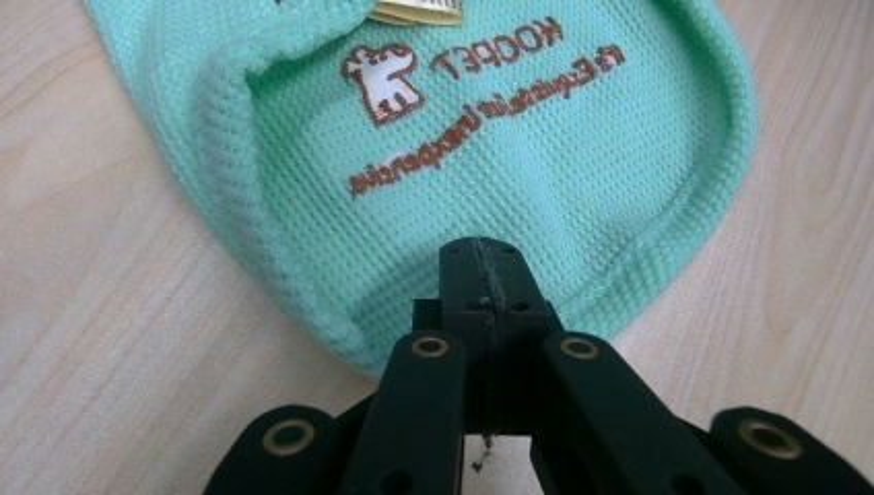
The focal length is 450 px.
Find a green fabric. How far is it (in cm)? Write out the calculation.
Position in the image: (596, 178)
Edge pixels: (184, 185), (736, 185)
Apparent size = 736 − 184 = 552 px
Actual size ≈ 15.1 cm
Depth = focal length × actual size / apparent size = 450 × 15.1 / 552 = 12.3 cm
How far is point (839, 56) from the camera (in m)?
0.16
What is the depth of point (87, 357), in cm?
9.6
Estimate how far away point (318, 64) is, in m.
0.12
